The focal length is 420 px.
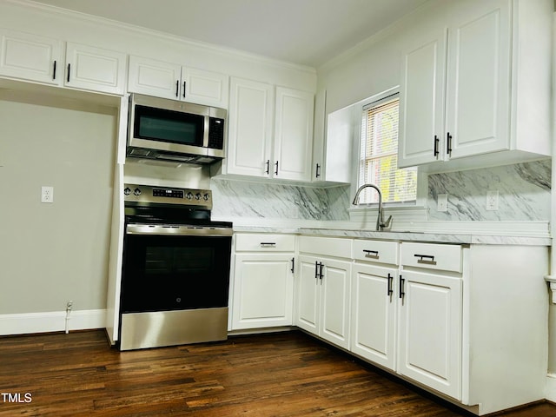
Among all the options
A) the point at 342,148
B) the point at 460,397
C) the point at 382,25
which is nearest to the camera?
the point at 460,397

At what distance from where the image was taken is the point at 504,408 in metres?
2.00

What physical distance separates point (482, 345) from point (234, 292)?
1819mm

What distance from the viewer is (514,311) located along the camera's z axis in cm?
204

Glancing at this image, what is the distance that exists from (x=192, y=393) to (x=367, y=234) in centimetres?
135

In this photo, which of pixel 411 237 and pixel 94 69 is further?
pixel 94 69

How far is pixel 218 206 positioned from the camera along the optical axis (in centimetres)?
368

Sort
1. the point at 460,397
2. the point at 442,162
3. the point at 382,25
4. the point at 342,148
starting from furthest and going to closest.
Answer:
1. the point at 342,148
2. the point at 382,25
3. the point at 442,162
4. the point at 460,397

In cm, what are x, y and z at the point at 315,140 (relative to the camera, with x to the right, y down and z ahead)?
(34, -62, 378)

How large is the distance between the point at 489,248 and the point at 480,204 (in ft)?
2.03

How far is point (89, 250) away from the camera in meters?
3.38

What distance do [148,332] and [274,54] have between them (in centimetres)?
243

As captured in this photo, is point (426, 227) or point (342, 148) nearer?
point (426, 227)

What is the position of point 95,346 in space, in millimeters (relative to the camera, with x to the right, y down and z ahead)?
(-1269, 955, 2887)

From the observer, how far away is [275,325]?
3.34 m

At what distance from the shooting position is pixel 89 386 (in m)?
2.17

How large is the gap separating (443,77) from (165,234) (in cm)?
208

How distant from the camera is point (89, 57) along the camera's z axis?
3.00 m

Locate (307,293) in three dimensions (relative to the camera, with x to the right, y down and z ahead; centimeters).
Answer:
(23, 66, 324)

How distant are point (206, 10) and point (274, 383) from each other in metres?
2.44

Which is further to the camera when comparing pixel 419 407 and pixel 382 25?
pixel 382 25

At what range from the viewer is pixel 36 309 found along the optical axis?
10.5ft

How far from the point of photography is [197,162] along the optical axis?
3.53 metres
